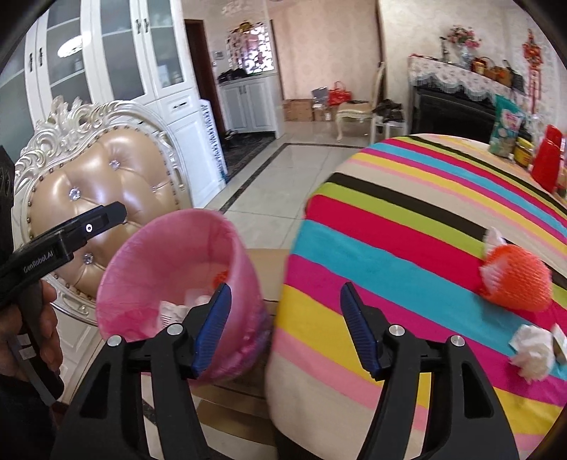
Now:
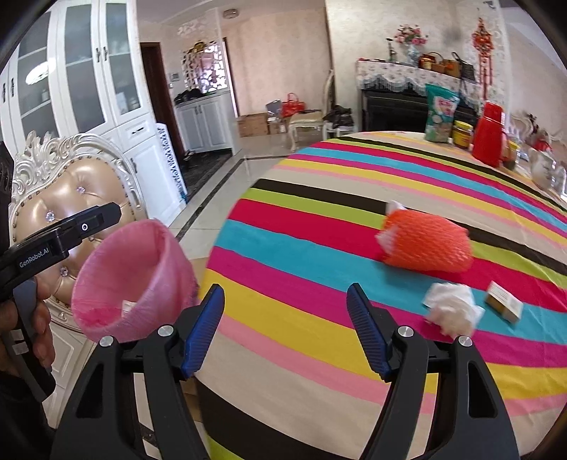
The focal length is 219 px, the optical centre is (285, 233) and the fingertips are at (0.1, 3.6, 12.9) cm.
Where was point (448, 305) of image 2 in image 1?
[536, 352]
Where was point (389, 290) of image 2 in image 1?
[484, 328]
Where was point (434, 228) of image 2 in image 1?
[534, 269]
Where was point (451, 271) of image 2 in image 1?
[534, 312]
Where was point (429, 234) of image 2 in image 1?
[530, 275]
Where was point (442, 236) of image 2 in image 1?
[537, 278]
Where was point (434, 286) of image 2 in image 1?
[522, 327]
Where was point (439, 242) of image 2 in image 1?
[534, 284]
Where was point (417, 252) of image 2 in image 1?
[517, 292]
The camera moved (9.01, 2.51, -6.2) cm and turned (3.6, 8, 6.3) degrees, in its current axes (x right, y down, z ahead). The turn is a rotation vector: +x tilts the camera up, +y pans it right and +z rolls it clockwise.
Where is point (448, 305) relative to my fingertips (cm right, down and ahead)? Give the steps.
Match in image 1: (536, 352)
Lens distortion: too large to triangulate
Depth by eye: about 16.0 cm
Right of the camera: about 15.8 cm
Down from the camera: about 7.0 cm
Offset = (right, down, depth) - fingertips = (15.8, 7.0, 16.0) - (0.1, 3.6, 12.9) = (15.7, 3.4, 3.1) cm
Would the fingertips close on that exact spot? no
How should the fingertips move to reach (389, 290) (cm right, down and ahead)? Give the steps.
Match in image 1: (484, 328)
Lens distortion: too large to triangulate
Depth by eye: about 23.6 cm
Right of the camera: about 12.6 cm
Down from the camera: about 6.9 cm
Offset = (right, down, depth) - fingertips = (12.6, 6.9, 23.6) - (0.1, 3.6, 12.9) = (12.5, 3.3, 10.7) cm
Would the fingertips close on that exact spot? no
